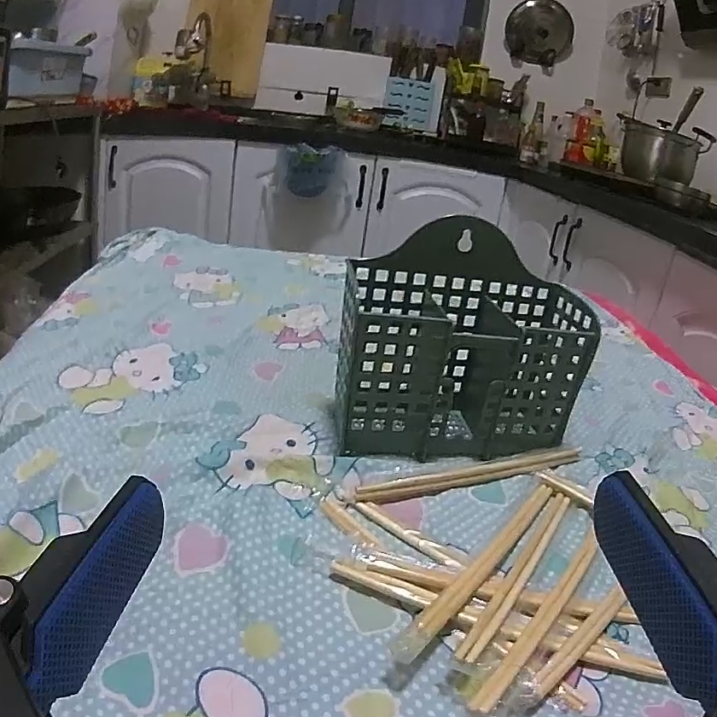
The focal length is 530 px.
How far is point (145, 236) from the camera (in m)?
0.73
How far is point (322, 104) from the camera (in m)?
1.88
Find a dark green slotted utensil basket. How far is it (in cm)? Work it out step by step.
Location: (457, 355)
Endpoints: (462, 454), (477, 218)
Span in pixels = sqrt((477 - 462)**2 + (454 - 218)**2) = 236 px
Physical span ~ 17.4 cm
Distance from the camera = focal length * physical span / span in pixels = 530 * 17.4 / 236 = 39.1 cm
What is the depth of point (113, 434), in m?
0.33
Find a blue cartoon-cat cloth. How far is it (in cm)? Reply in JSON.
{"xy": [235, 706], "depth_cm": 17.6}
